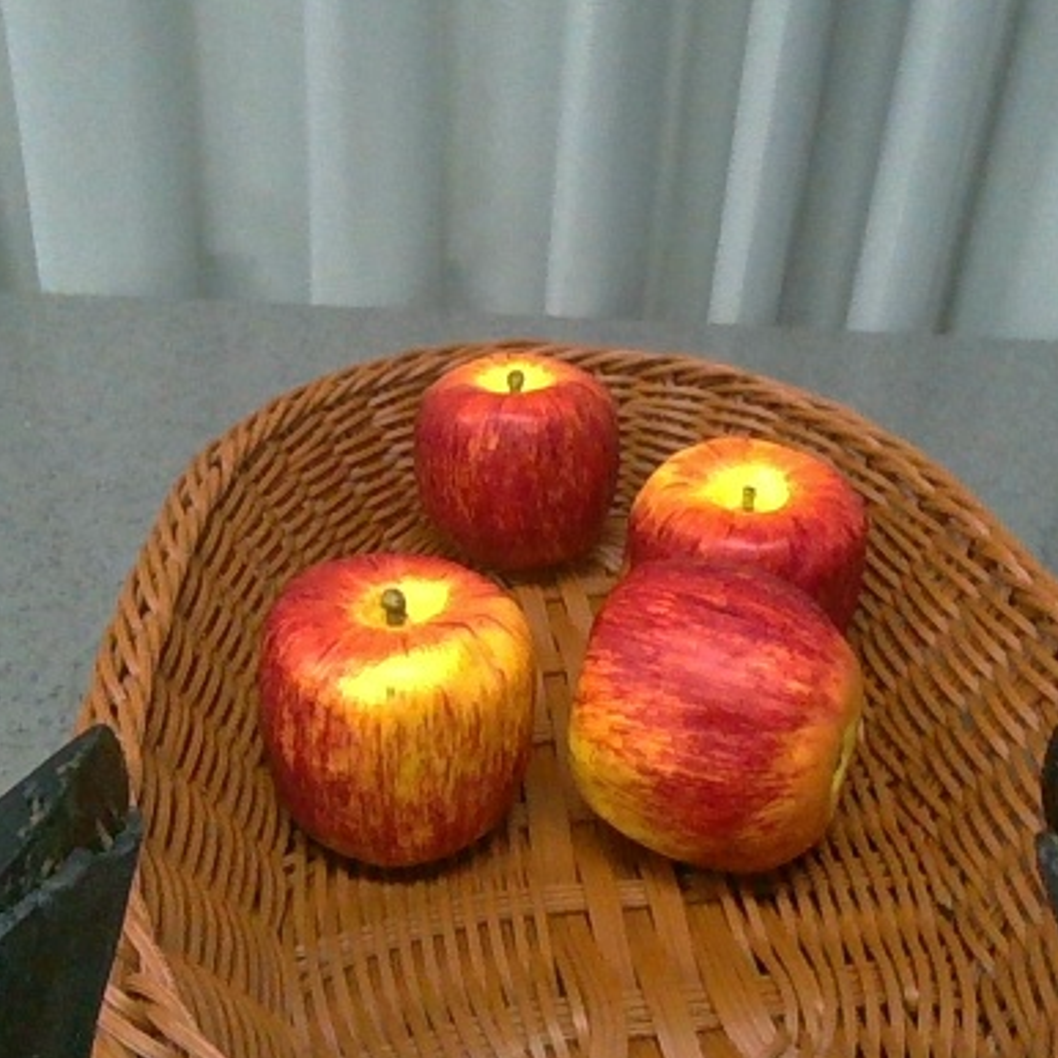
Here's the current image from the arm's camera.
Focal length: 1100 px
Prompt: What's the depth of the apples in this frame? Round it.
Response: Around 9 inches.

